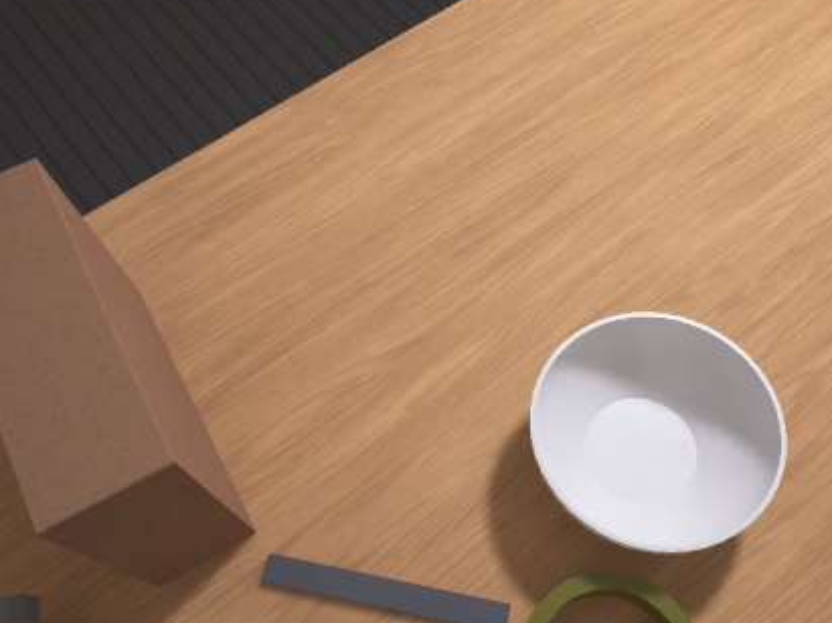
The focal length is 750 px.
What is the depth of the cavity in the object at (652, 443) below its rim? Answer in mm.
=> About 45 mm
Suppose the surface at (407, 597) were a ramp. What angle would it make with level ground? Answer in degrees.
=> About 0°
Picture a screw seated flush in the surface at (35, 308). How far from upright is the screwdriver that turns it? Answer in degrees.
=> About 0°
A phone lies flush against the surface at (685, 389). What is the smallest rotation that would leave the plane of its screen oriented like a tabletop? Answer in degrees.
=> About 37°
